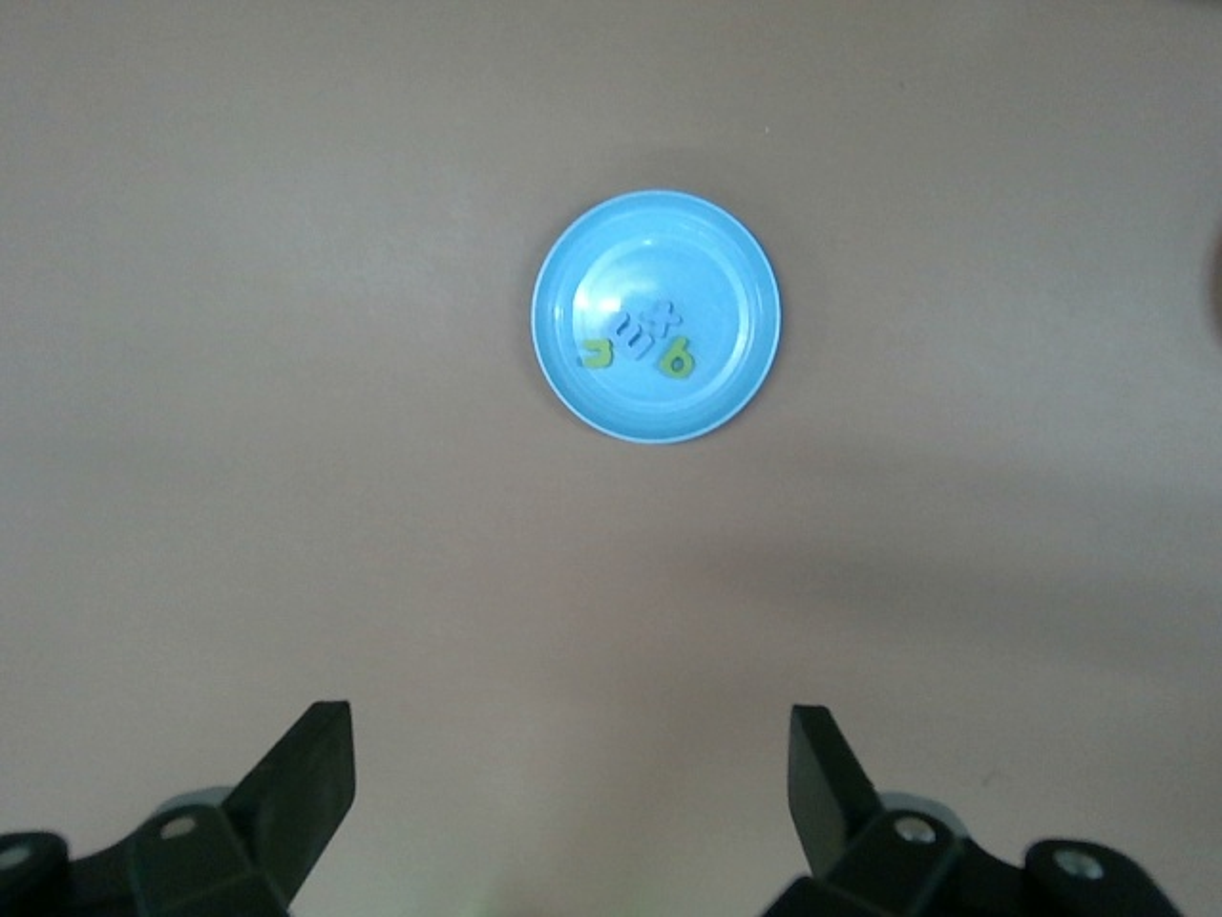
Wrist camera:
For a two-finger grasp, how wide is the blue plate? Roughly is fine. Reply in plain English.
About 199 millimeters, judging by the image.
